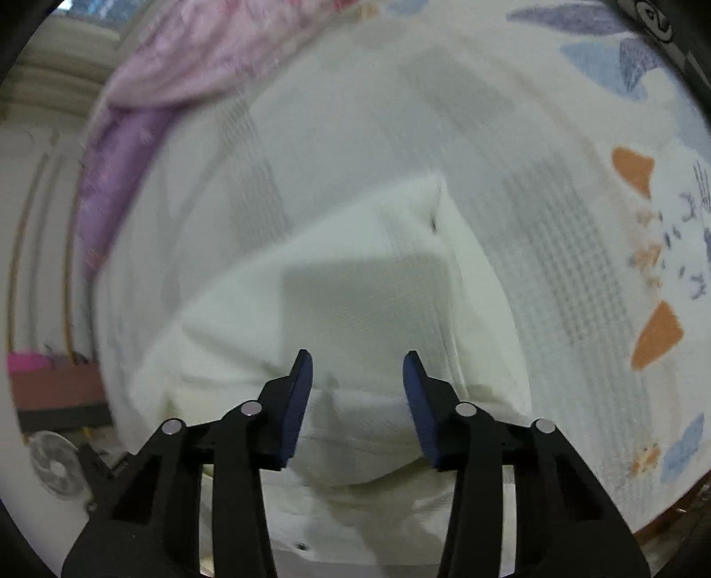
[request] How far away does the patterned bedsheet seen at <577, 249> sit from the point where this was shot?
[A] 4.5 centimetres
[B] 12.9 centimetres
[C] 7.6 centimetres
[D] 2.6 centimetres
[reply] B
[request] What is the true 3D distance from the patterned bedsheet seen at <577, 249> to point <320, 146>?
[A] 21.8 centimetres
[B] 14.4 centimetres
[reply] A
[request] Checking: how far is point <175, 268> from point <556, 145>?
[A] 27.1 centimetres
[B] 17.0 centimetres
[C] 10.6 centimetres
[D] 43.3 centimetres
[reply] D
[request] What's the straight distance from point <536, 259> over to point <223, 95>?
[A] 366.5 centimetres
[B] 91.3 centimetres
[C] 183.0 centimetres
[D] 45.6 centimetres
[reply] D
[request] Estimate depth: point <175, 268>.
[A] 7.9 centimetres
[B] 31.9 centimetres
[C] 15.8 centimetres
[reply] B
